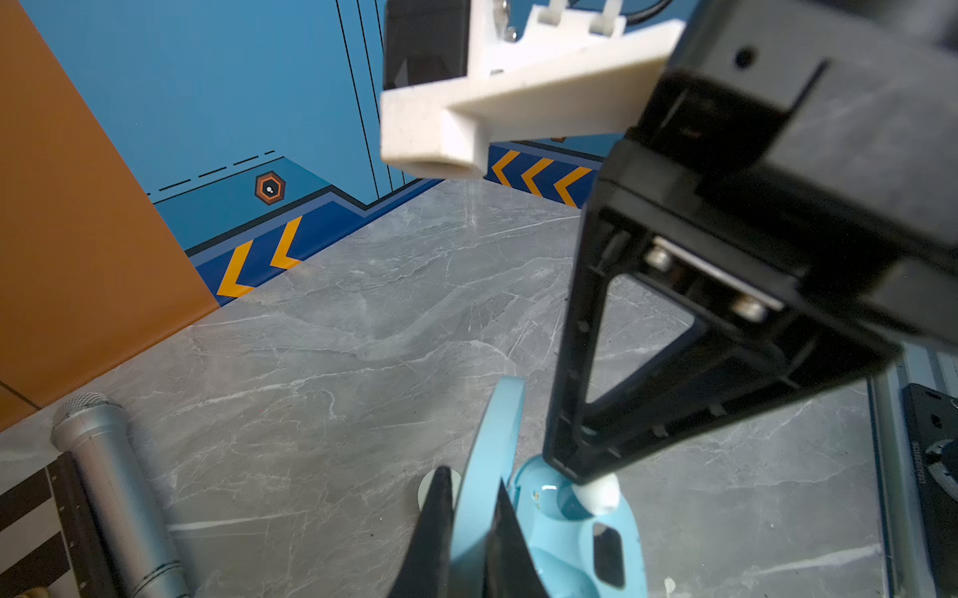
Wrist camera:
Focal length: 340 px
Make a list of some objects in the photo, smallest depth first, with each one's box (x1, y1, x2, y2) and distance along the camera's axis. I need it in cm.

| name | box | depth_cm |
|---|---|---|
| white round object | [573, 473, 621, 516] | 10.4 |
| silver microphone | [51, 393, 191, 598] | 30.8 |

